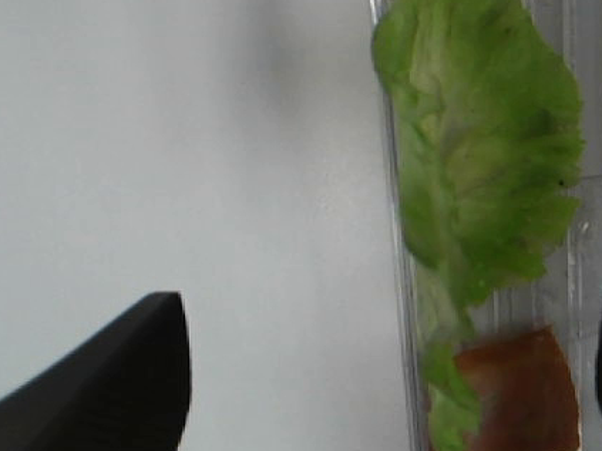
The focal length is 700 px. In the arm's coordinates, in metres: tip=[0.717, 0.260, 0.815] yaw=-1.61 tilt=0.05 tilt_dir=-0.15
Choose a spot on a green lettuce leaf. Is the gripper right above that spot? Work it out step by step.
Green lettuce leaf: pixel (473, 142)
Going straight down, the gripper lands at: (385, 174)
Offset right in the picture ≈ 0.022 m
Offset up in the picture ≈ 0.014 m
Picture right, in the arm's axes = (cos(yaw), sin(yaw)) = (cos(-1.61), sin(-1.61)) = (-0.039, -0.999)
Picture up, in the arm's axes = (-sin(yaw), cos(yaw)) = (0.999, -0.039)
Move = offset right × picture right + offset up × picture up = 0.022 × (-0.039, -0.999) + 0.014 × (0.999, -0.039) = (0.013, -0.023) m
New position = tip + move = (0.717, 0.260) + (0.013, -0.023) = (0.730, 0.237) m
Distance to move = √(0.013² + (-0.023)²) = 0.026 m
Lined up (within 0.02 m)? 0.026 ≥ 0.02, so no
